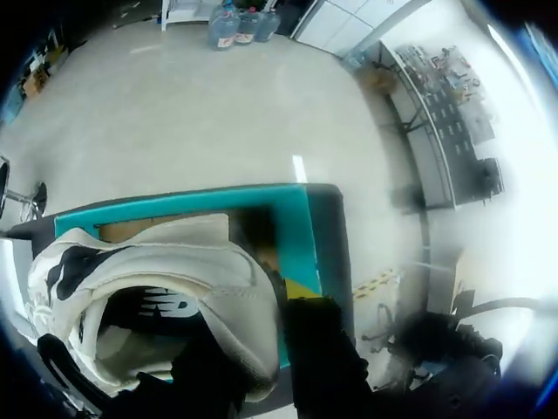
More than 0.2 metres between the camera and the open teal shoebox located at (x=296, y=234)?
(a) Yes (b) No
(a)

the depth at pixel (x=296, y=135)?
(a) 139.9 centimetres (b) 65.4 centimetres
(a)

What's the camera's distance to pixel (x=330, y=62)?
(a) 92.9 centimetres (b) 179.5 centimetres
(b)

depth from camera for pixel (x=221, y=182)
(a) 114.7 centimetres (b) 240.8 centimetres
(a)

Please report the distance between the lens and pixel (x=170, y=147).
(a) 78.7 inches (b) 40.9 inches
(b)

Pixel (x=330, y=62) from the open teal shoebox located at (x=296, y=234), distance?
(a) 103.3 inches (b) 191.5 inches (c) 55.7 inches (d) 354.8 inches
(a)

